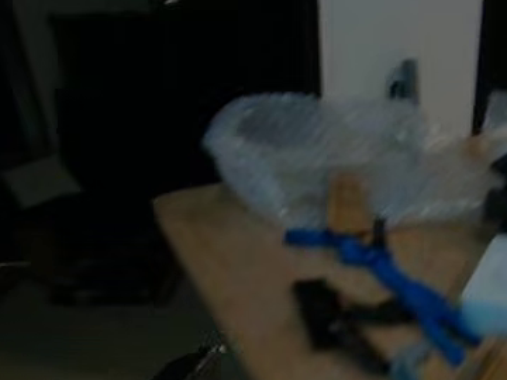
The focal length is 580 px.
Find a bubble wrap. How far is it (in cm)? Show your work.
Location: (279, 145)
Opposite edges: (214, 160), (469, 160)
Size in the image = 469 - 214 = 255 px
Actual size ≈ 25.1 cm
Depth = focal length · actual size / size in the image = 580 · 25.1 / 255 = 57.1 cm
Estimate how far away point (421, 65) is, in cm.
107.0
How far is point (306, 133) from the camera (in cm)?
54.9
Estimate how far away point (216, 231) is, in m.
0.587
